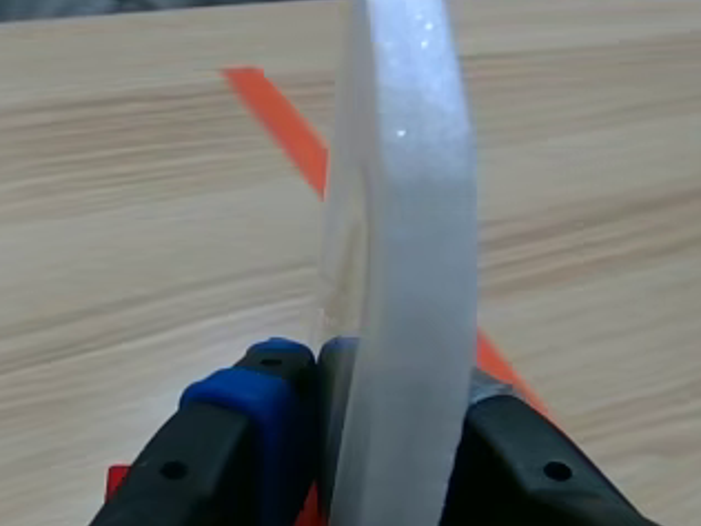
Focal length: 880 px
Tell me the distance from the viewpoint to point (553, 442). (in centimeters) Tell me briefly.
The camera is separated from point (553, 442) by 12.5 cm.

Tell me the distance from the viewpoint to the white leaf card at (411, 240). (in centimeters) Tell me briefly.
The camera is separated from the white leaf card at (411, 240) by 9.4 cm.

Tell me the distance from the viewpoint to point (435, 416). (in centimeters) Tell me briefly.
The camera is separated from point (435, 416) by 9.8 cm.

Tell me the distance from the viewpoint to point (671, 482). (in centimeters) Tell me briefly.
The camera is separated from point (671, 482) by 28.2 cm.

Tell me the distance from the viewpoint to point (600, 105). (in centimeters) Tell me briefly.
The camera is separated from point (600, 105) by 47.2 cm.

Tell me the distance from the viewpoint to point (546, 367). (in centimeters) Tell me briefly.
The camera is separated from point (546, 367) by 31.0 cm.

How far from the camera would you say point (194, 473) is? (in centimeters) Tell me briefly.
Point (194, 473) is at a depth of 11.3 cm.

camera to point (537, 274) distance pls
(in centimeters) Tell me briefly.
The distance from the camera to point (537, 274) is 35.0 cm.

